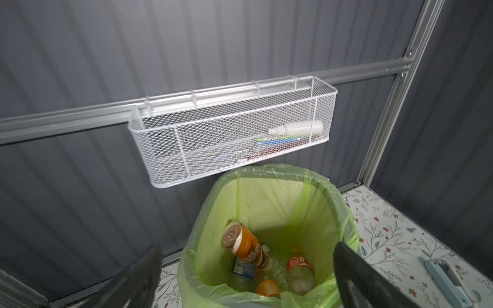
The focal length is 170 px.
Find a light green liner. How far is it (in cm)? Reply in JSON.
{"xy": [269, 176], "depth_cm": 40.1}
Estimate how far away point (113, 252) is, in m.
0.500
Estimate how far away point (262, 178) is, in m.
0.406
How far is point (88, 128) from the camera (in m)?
0.316
